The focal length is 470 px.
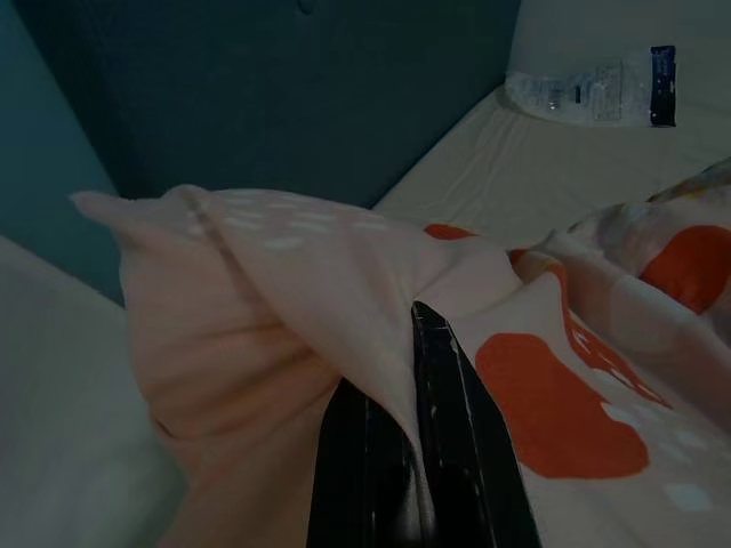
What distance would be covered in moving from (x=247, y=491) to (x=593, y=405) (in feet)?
0.294

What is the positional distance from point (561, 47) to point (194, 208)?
3.185ft

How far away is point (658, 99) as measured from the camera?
2.768ft

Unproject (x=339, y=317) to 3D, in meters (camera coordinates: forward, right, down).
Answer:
(0.095, -0.006, 0.009)

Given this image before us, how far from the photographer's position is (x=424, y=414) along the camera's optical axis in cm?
7.3

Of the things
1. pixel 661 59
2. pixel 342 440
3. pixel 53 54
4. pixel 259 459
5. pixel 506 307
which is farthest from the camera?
pixel 661 59

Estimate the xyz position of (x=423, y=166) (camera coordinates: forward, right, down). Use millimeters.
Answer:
(771, 88, -177)

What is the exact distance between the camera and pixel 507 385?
11.5 centimetres

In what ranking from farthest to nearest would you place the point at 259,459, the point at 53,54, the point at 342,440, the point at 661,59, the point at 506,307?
the point at 661,59 > the point at 53,54 > the point at 506,307 > the point at 259,459 > the point at 342,440

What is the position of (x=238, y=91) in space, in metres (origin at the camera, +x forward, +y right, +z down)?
(0.415, -0.118, -0.162)

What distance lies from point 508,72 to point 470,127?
18.6 cm

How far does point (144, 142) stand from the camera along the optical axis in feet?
1.224

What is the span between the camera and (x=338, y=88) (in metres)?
0.522

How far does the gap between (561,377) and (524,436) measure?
3.0 cm

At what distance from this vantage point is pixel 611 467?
0.105m

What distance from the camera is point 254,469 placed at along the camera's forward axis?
0.109m

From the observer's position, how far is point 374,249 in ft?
0.423

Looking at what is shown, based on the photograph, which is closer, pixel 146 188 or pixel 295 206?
pixel 295 206

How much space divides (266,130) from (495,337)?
1.298ft

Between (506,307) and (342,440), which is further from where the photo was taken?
(506,307)

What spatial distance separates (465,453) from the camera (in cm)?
6.6

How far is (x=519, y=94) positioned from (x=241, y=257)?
0.896 meters

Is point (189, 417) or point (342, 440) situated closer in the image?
point (342, 440)
